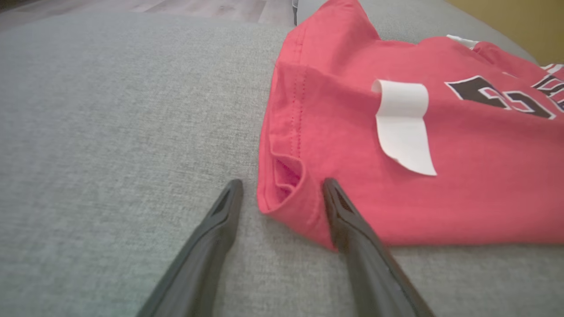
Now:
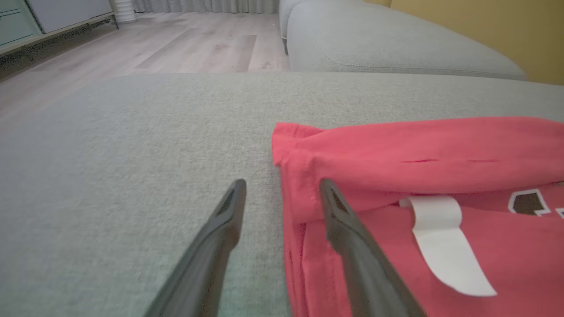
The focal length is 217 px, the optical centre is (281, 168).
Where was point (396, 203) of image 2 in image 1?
moved
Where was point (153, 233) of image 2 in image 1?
[60, 186]
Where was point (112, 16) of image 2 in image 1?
out of view
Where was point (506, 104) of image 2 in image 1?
hidden
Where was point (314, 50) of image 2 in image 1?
hidden
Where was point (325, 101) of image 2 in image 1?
hidden
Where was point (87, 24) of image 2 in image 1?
out of view
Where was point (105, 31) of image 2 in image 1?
out of view
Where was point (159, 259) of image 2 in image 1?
[58, 221]
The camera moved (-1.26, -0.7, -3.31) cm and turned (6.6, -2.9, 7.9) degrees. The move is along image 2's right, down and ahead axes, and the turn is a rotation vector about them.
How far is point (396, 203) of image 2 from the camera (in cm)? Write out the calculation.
Match in image 1: it moved, so can't triangulate
Depth ≈ 11.8 cm
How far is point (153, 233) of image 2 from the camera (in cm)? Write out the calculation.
Match in image 1: (60, 186)
Lens distortion: too large to triangulate
Depth ≈ 12.2 cm
